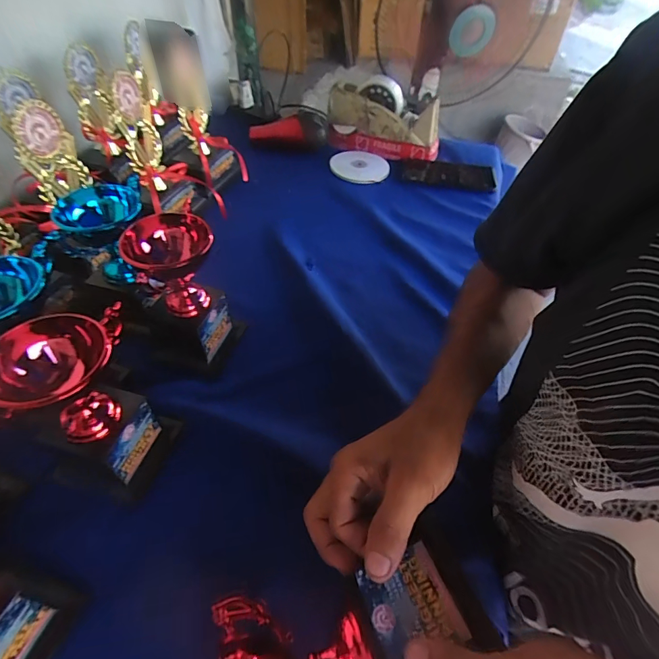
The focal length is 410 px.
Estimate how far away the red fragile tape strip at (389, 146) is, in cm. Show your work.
Endpoints: (328, 137), (438, 153)
Actual span ≈ 21.5 cm
Span in pixels = √((438 − 328)² + (153 − 137)²) = 111 px
Distance = focal length × actual span ÷ span in pixels = 410 × 21.5 ÷ 111 = 79.4 cm
